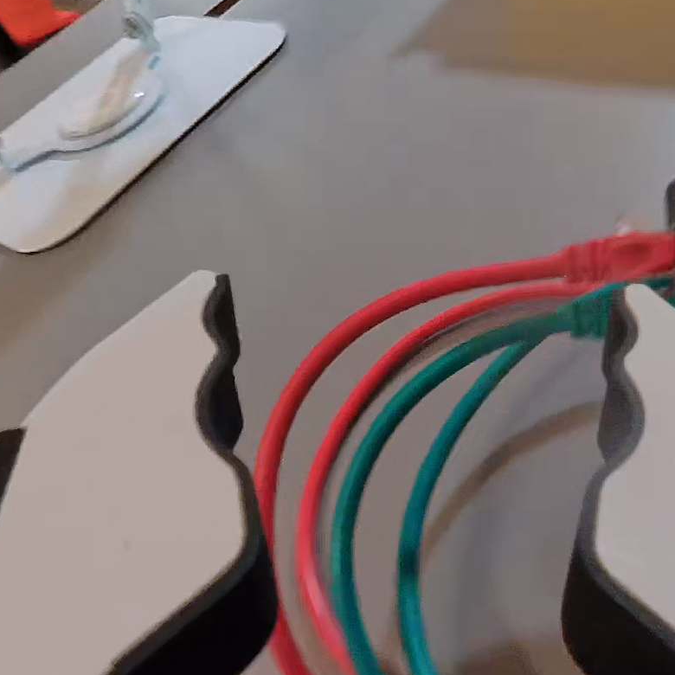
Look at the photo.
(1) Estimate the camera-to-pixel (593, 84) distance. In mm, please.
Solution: 323 mm
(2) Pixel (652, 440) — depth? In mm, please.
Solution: 83 mm
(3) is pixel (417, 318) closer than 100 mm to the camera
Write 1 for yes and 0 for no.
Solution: 0
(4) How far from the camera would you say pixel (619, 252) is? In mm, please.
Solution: 170 mm
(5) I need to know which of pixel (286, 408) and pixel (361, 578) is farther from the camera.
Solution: Pixel (286, 408)
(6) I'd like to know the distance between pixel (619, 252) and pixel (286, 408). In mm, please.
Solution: 130 mm
